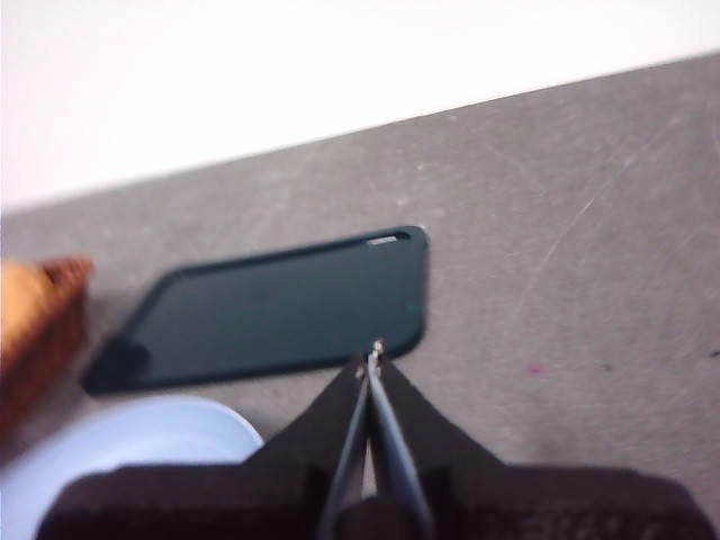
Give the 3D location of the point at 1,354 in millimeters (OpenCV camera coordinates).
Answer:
(-246, 58, 341)

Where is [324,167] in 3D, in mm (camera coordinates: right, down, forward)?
(-60, -136, 679)

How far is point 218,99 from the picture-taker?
0.787 m

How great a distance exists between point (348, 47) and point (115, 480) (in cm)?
74.9

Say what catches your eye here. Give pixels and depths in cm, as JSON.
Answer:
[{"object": "dark tray", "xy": [270, 309], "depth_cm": 40.8}]

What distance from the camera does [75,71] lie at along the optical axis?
2.597ft

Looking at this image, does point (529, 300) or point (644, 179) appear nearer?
point (529, 300)

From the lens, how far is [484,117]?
67.3cm

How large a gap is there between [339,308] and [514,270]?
0.439 ft

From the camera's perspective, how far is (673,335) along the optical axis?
0.932ft

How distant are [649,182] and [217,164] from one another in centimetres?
63.1

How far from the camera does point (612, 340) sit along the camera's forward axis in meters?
0.294

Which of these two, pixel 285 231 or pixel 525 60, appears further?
pixel 525 60

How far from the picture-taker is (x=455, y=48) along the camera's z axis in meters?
0.707

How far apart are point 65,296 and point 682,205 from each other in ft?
1.574

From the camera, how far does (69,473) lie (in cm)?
31.7

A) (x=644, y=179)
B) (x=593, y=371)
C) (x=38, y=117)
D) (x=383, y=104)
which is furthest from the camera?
(x=38, y=117)

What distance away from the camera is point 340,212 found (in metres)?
0.546
